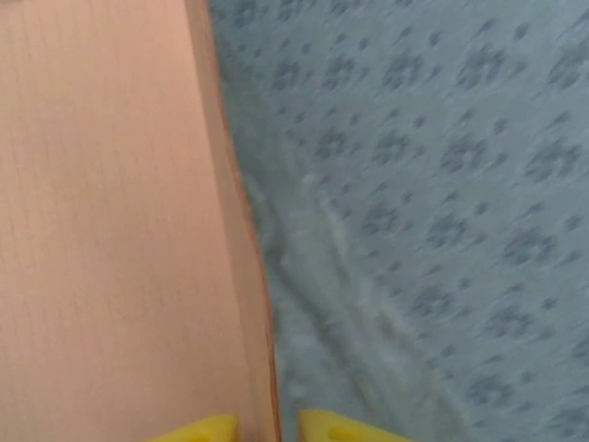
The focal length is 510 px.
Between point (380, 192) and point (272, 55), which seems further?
point (272, 55)

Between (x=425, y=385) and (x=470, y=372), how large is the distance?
0.059m

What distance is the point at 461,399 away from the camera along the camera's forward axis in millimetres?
597

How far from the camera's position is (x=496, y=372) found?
570 mm

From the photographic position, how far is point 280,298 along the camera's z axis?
51.5 cm

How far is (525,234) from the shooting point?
0.527 metres

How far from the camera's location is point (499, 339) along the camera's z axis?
1.842ft

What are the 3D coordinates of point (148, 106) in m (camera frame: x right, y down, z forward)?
(-0.032, -0.025, 0.112)

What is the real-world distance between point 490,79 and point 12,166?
50.2cm

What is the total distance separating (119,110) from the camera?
0.371 feet

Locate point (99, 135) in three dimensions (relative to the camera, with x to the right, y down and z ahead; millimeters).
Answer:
(-44, -19, 114)

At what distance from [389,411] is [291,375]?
4.82 inches

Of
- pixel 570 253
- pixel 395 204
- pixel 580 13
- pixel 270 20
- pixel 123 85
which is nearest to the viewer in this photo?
pixel 123 85

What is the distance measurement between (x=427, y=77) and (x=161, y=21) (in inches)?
19.68

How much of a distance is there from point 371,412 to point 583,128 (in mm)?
332

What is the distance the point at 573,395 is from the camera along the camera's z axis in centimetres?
52.1

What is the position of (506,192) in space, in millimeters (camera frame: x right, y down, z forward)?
(215, -28, 533)

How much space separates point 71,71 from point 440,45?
506 millimetres

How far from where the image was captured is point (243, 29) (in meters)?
0.729

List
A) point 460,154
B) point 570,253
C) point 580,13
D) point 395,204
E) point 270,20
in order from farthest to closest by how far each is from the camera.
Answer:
1. point 270,20
2. point 395,204
3. point 460,154
4. point 570,253
5. point 580,13

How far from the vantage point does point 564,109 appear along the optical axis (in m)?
0.487

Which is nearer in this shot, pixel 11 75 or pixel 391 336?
pixel 11 75

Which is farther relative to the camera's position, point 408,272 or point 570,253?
point 408,272
